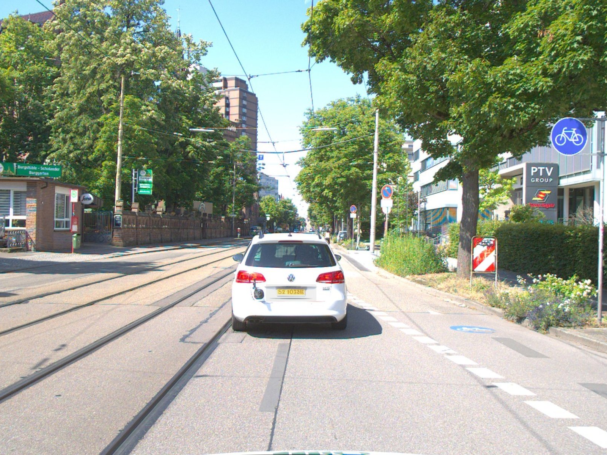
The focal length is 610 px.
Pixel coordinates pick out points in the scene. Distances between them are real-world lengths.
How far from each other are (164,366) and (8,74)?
65.1 ft

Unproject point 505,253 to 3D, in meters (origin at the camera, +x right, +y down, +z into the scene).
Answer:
(7.89, 0.95, 24.09)

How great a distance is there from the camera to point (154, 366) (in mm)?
6863

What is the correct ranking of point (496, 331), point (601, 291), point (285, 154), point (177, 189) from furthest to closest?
1. point (177, 189)
2. point (285, 154)
3. point (601, 291)
4. point (496, 331)

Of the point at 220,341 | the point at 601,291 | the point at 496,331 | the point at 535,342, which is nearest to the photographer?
the point at 220,341

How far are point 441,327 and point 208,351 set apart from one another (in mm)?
4204

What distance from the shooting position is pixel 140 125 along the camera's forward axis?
45.5m

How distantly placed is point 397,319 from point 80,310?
5713 millimetres

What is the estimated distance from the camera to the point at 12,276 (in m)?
18.1

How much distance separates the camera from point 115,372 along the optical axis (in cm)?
659

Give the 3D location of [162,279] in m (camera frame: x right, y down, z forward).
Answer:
(-4.22, 1.48, 18.22)

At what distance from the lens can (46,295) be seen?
13343mm

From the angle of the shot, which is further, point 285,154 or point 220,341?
point 285,154

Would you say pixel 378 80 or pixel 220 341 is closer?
pixel 220 341

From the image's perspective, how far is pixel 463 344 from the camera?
28.0 ft

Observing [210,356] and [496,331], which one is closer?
[210,356]

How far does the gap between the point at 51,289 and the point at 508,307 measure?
1047 cm

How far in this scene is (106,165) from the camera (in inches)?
1707

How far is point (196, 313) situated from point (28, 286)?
654 cm

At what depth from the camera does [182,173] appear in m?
65.3

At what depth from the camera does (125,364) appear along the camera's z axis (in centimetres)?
684

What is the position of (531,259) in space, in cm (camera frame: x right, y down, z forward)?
(794, 105, 2154)

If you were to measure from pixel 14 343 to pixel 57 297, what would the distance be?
538 centimetres
